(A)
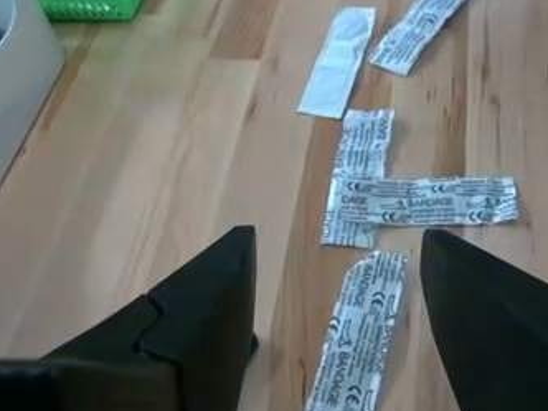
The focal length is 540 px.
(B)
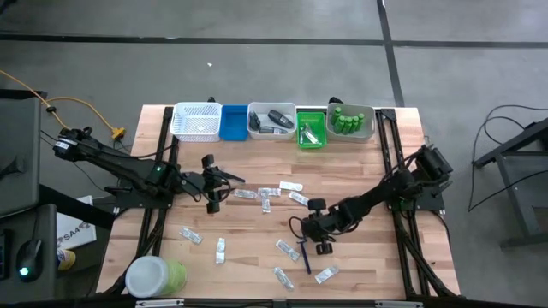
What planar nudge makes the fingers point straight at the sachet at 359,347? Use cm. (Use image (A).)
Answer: Move 1.9cm to the right and 10.2cm down to align with the sachet at 359,347.
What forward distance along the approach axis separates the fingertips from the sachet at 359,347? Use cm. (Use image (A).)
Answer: The sachet at 359,347 is 10.1cm ahead.
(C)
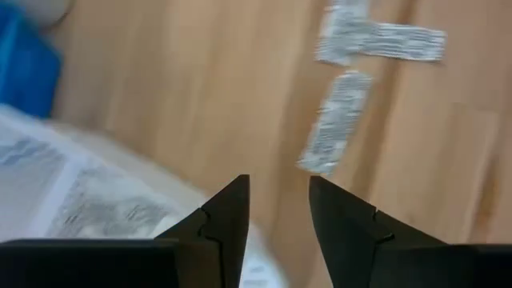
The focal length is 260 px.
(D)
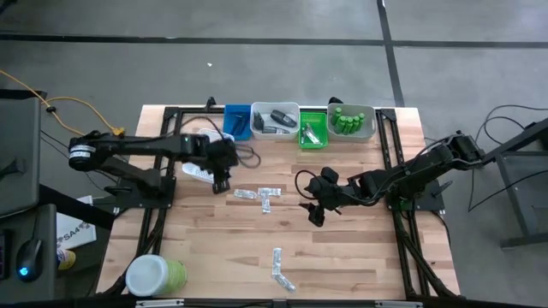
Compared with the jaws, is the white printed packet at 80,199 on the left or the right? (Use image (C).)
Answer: Hmm, left.
